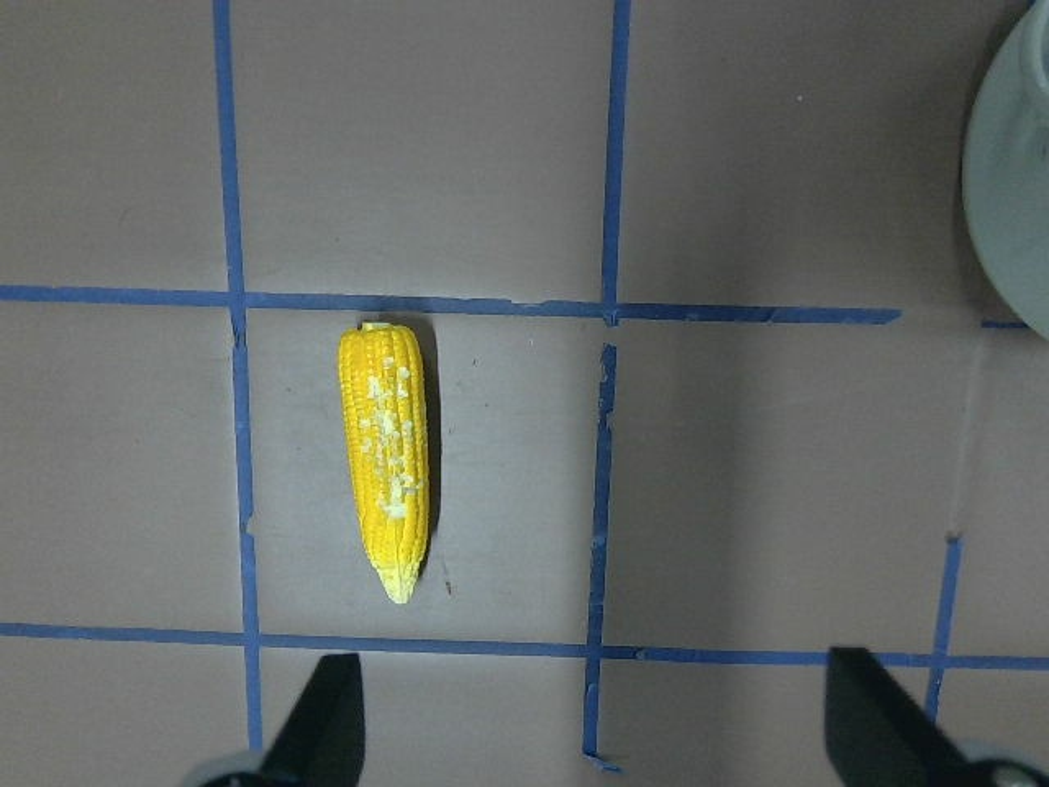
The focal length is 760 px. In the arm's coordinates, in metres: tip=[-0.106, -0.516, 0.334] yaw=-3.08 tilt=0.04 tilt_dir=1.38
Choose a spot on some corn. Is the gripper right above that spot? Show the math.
Corn: at (390, 458)
Spot straight below the gripper: (556, 406)
Error right in the image ≈ -0.101 m
Error up in the image ≈ -0.022 m
Image right, in the arm's axes = (cos(yaw), sin(yaw)) = (cos(-3.08), sin(-3.08)) = (-0.998, -0.062)
Image up, in the arm's axes = (-sin(yaw), cos(yaw)) = (0.062, -0.998)
Move = error right × image right + error up × image up = -0.101 × (-0.998, -0.062) + (-0.022) × (0.062, -0.998) = (0.099, 0.028) m
Target = tip + move = (-0.106, -0.516) + (0.099, 0.028) = (-0.007, -0.488) m
Length of the move = √(0.099² + 0.028²) = 0.103 m
Lined up (within 0.02 m)? 0.103 ≥ 0.02, so no
